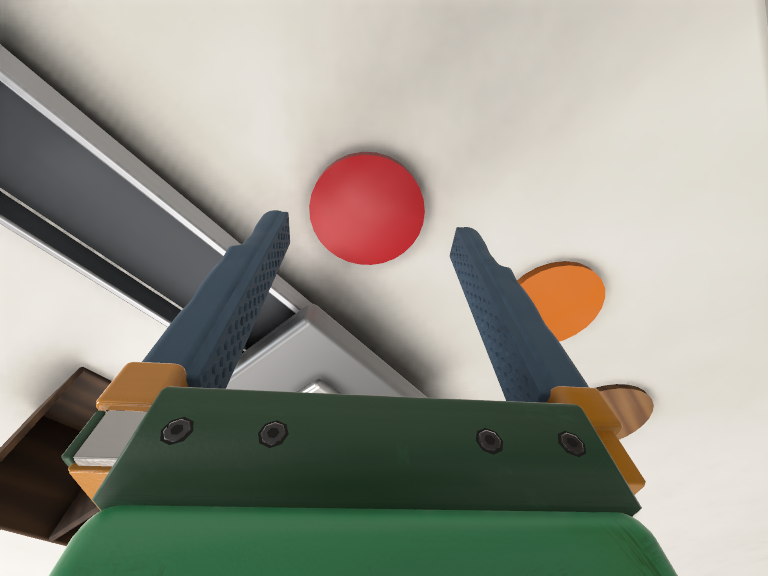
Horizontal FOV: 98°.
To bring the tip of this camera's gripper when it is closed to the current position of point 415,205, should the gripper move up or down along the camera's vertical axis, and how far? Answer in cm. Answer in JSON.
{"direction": "up", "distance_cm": 2.3}

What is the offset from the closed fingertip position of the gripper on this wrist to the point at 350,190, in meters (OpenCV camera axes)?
(-0.014, -0.029, 0.025)

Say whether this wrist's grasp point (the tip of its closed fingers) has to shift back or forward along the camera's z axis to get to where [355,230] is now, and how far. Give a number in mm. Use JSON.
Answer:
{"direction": "forward", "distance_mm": 39}

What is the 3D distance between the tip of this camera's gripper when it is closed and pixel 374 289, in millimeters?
83

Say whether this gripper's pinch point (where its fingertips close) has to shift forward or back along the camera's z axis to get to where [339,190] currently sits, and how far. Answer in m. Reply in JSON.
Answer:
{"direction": "forward", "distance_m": 0.025}

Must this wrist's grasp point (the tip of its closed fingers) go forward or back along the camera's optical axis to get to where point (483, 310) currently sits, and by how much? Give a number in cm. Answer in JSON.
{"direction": "back", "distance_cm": 4.3}

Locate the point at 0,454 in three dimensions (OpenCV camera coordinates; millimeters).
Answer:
(-246, 107, 215)

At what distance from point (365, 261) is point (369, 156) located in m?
0.066

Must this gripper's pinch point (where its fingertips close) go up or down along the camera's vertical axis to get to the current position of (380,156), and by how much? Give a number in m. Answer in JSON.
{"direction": "up", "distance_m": 0.046}

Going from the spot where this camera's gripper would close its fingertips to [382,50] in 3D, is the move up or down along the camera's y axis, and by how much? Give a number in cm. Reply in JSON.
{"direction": "up", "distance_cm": 9.0}

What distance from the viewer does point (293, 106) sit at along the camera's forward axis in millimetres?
176

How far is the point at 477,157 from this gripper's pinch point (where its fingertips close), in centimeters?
8.2

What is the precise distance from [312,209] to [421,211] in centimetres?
6.5

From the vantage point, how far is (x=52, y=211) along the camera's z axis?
195 millimetres

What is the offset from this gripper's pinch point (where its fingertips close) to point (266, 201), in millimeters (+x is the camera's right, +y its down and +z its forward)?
(-66, -26, 38)

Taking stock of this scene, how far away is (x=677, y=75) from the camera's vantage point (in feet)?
0.572

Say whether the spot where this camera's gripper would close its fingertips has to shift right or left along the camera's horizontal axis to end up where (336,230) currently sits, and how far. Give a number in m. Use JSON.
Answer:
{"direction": "left", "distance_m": 0.024}

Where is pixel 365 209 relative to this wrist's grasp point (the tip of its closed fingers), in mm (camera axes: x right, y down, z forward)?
(-5, -20, 32)

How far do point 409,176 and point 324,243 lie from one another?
0.219ft

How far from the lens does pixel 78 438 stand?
0.060 m
